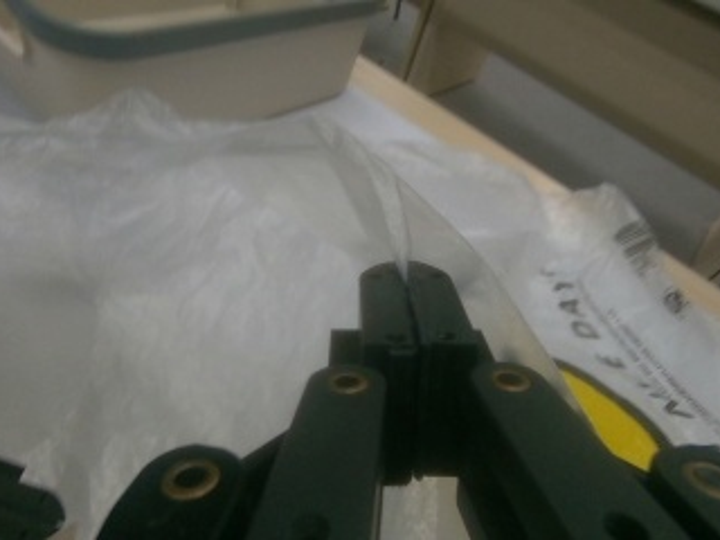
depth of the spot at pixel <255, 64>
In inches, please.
Looks like 13.0 inches.
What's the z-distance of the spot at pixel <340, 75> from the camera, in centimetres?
It's 41.7 centimetres away.
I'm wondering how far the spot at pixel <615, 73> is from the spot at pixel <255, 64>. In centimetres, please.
Roughly 139.5 centimetres in a straight line.
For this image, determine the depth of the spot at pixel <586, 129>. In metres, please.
I'd say 2.211 metres.
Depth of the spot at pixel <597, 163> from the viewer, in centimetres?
Roughly 202.7 centimetres from the viewpoint.
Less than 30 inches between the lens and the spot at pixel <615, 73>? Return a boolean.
False
